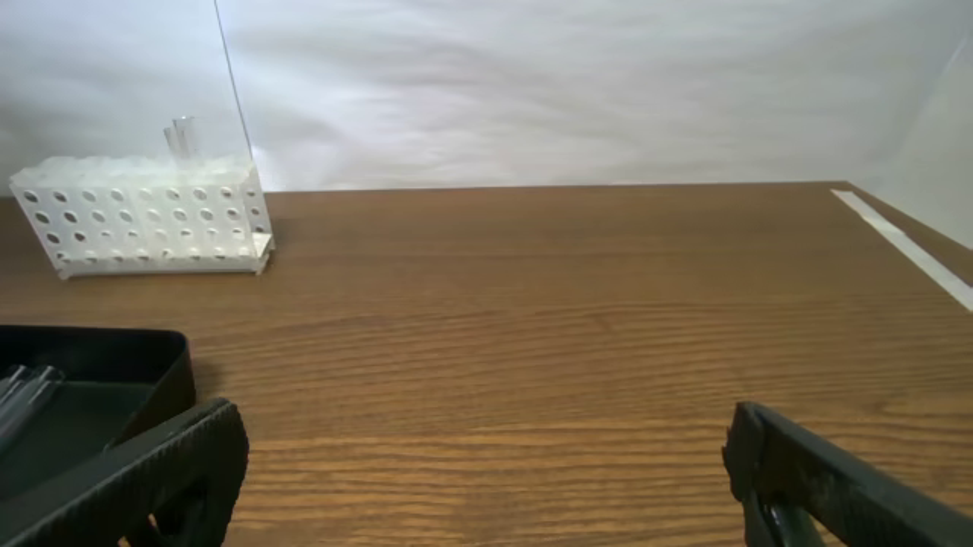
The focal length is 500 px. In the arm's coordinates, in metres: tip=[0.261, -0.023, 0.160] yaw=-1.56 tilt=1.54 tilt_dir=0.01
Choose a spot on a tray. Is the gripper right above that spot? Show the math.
Tray: at (91, 365)
Spot straight below the gripper: below the image
Error right in the image: about -0.264 m
Error up in the image: about 0.181 m
Image right, in the arm's axes = (cos(yaw), sin(yaw)) = (cos(-1.56), sin(-1.56)) = (0.011, -1.000)
Image up, in the arm's axes = (-sin(yaw), cos(yaw)) = (1.000, 0.011)
Move = error right * image right + error up * image up = -0.264 * (0.011, -1.000) + 0.181 * (1.000, 0.011) = (0.178, 0.266) m
Goal = tip + move = (0.261, -0.023) + (0.178, 0.266) = (0.439, 0.243) m
Distance to move = sqrt(0.178^2 + 0.266^2) = 0.320 m
Lined up (within 0.02 m)? 0.320 >= 0.02, so no
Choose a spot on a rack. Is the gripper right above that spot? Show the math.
Rack: at (154, 221)
Spot straight below the gripper: below the image
Error right in the image: about -0.292 m
Error up in the image: about 0.321 m
Image right, in the arm's axes = (cos(yaw), sin(yaw)) = (cos(-1.56), sin(-1.56)) = (0.011, -1.000)
Image up, in the arm's axes = (-sin(yaw), cos(yaw)) = (1.000, 0.011)
Move = error right * image right + error up * image up = -0.292 * (0.011, -1.000) + 0.321 * (1.000, 0.011) = (0.318, 0.296) m
Goal = tip + move = (0.261, -0.023) + (0.318, 0.296) = (0.579, 0.273) m
Distance to move = sqrt(0.318^2 + 0.296^2) = 0.434 m
Lined up (within 0.02 m)? 0.434 >= 0.02, so no
